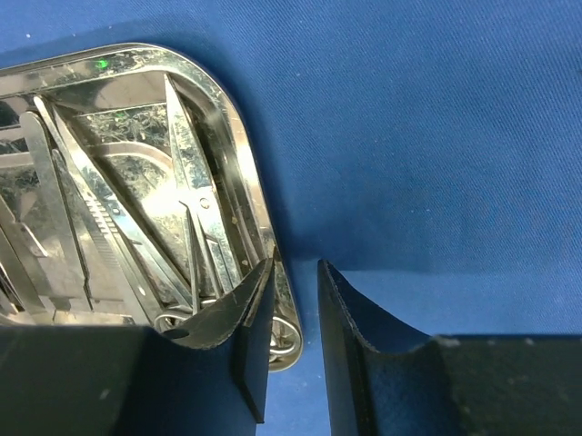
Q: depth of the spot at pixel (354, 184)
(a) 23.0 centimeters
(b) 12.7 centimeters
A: (b) 12.7 centimeters
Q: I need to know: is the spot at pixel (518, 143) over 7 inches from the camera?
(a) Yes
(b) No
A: (b) No
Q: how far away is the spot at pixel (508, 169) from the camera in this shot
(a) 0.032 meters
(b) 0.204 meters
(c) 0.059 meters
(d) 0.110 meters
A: (d) 0.110 meters
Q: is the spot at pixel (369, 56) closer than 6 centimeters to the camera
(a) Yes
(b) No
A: (b) No
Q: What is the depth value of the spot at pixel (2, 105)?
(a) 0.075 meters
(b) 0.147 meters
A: (b) 0.147 meters
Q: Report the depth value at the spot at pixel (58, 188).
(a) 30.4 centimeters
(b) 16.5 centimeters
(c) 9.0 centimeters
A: (b) 16.5 centimeters
